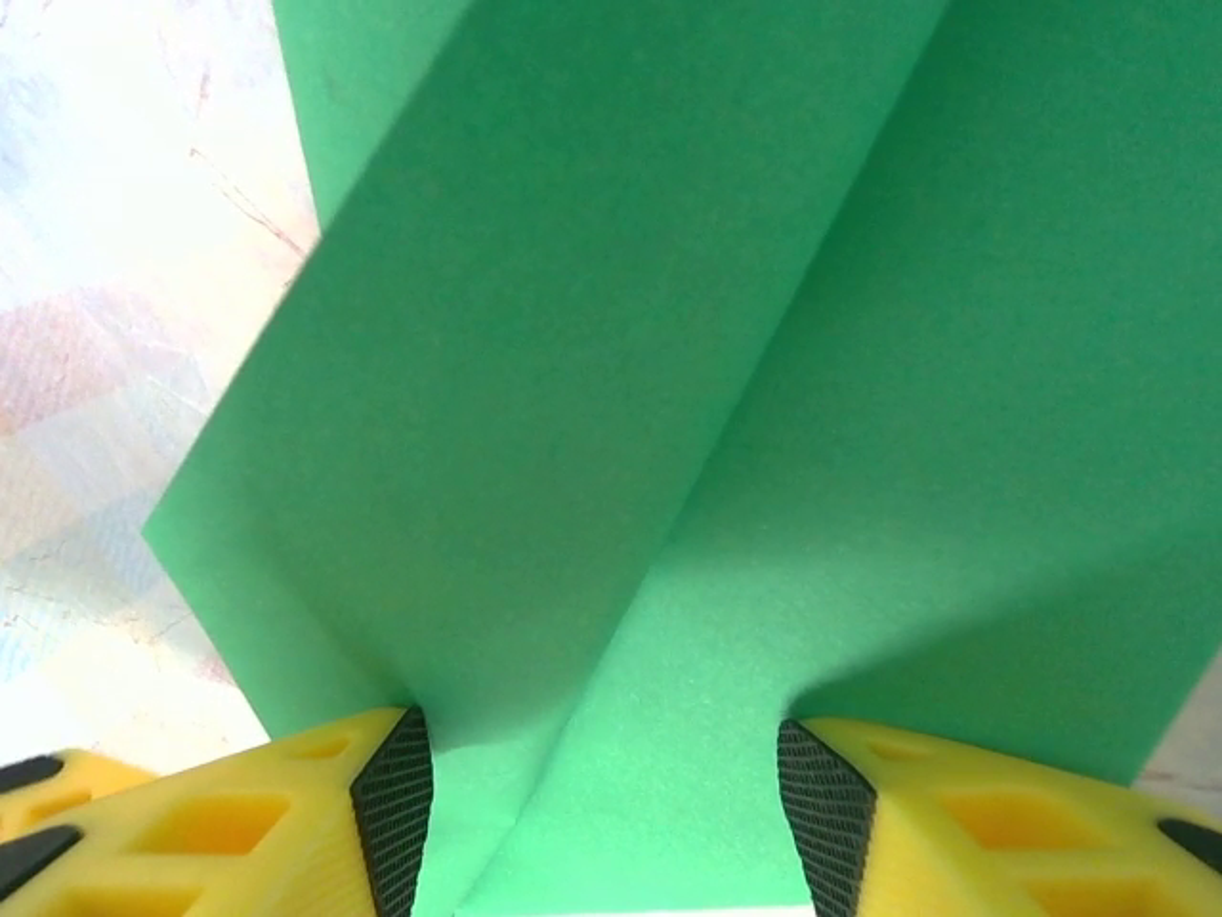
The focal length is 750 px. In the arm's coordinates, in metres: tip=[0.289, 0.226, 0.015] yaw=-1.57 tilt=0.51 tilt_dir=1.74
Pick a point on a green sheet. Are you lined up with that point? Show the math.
Green sheet: pixel (948, 526)
Spot straight below the gripper: (628, 722)
Offset right in the picture ≈ 0.030 m
Offset up in the picture ≈ 0.037 m
Picture right, in the arm's axes = (cos(yaw), sin(yaw)) = (cos(-1.57), sin(-1.57)) = (0.001, -1.000)
Picture up, in the arm's axes = (-sin(yaw), cos(yaw)) = (1.000, 0.001)
Move = offset right · picture right + offset up · picture up = 0.030 · (0.001, -1.000) + 0.037 · (1.000, 0.001) = (0.037, -0.030) m
Goal = tip + move = (0.289, 0.226) + (0.037, -0.030) = (0.326, 0.196) m
Distance to move = √(0.037² + (-0.030)²) = 0.048 m
Lined up (within 0.02 m)? 0.048 ≥ 0.02, so no
